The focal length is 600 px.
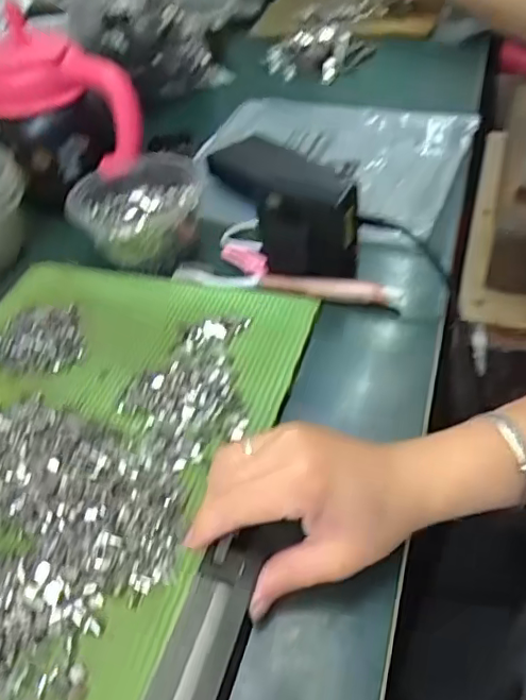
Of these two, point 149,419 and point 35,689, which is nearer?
point 35,689

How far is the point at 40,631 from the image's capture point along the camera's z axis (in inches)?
11.71

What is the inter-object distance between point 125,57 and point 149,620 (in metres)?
0.651

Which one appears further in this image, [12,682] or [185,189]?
[185,189]

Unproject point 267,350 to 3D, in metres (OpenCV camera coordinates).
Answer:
(0.003, 0.000, 0.429)

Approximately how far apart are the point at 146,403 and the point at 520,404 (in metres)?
0.234

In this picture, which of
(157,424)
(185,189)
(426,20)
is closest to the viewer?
(157,424)

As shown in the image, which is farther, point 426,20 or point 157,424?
point 426,20

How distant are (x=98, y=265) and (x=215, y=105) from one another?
15.95 inches

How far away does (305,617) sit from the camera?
0.984ft

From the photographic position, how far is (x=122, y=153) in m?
0.590

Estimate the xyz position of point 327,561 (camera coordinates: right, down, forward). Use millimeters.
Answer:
(32, 104, 291)

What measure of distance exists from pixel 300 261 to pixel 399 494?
26.8 centimetres

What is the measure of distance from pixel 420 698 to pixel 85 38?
0.771 meters

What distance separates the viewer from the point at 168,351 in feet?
1.465

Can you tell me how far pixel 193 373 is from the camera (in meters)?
0.421

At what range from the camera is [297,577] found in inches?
11.51

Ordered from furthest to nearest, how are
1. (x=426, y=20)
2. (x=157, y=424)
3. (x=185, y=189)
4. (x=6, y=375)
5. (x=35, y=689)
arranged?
(x=426, y=20), (x=185, y=189), (x=6, y=375), (x=157, y=424), (x=35, y=689)

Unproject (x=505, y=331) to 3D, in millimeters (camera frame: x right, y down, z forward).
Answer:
(183, -13, 457)

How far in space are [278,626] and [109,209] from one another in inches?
15.78

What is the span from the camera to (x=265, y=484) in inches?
11.26

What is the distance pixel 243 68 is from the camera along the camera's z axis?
862mm

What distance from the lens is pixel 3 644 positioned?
11.47 inches
